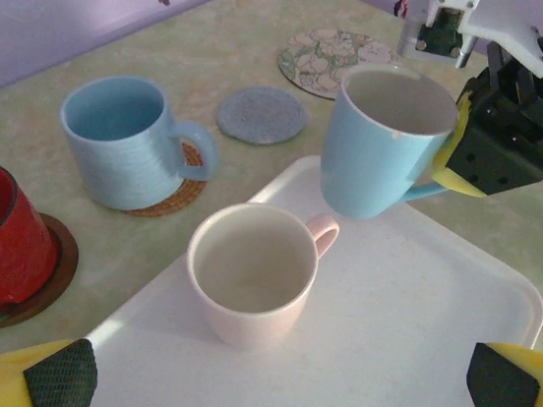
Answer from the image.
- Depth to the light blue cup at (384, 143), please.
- 245mm
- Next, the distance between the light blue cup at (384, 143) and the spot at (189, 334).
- 208mm
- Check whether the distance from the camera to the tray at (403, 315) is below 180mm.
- Nope
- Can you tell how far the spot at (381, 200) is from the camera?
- 286mm
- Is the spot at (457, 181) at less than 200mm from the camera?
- Nope
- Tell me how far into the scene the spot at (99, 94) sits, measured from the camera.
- 363mm
